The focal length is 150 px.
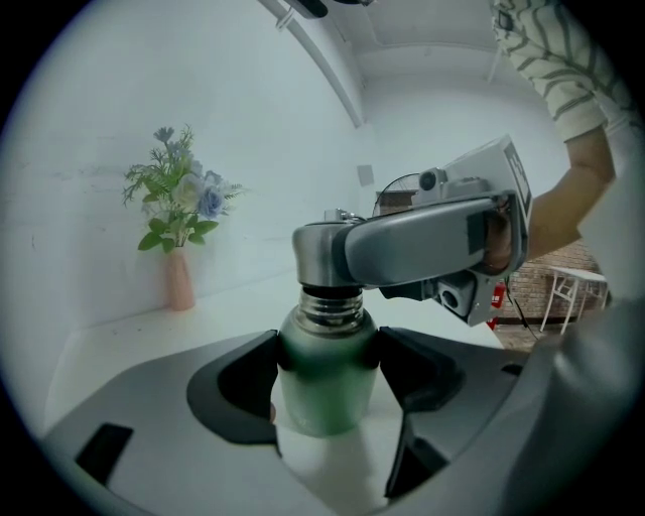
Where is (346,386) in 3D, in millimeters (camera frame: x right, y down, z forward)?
(15, 88, 85)

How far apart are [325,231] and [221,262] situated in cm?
39.8

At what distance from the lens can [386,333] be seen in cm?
9.3

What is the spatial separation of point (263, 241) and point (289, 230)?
14.2 centimetres

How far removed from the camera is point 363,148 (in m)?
1.402

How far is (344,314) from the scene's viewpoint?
0.086 m

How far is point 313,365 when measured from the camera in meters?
0.082

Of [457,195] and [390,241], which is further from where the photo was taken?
[457,195]

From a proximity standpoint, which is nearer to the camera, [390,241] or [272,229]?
[390,241]

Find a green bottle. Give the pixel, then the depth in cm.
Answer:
[326,388], 8.3 cm

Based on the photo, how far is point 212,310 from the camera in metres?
0.259

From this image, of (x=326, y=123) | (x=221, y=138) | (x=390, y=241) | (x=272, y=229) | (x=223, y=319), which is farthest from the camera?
(x=326, y=123)

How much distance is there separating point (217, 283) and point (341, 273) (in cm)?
40.4

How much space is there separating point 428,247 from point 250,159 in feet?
1.717

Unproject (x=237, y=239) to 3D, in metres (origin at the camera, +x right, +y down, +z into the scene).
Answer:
(-0.245, -0.051, 0.393)

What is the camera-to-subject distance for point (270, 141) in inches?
17.47

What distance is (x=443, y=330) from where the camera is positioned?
0.227 metres

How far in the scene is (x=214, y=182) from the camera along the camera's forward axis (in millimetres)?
239
